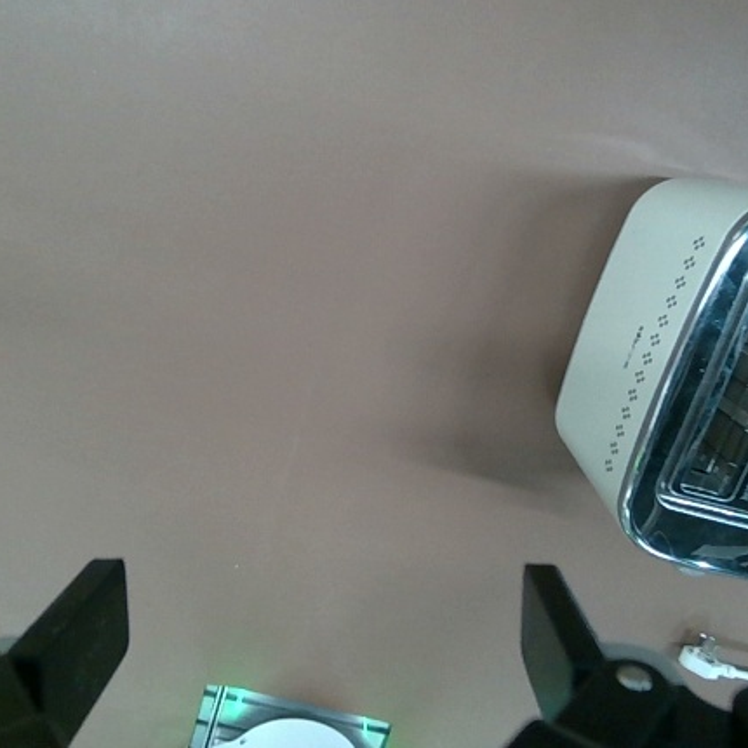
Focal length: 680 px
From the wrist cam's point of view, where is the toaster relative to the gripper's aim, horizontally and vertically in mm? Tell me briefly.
248 millimeters to the right and 3 millimeters up to line up with the toaster.
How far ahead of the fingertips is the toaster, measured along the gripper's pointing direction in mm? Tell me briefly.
Around 262 millimeters forward.
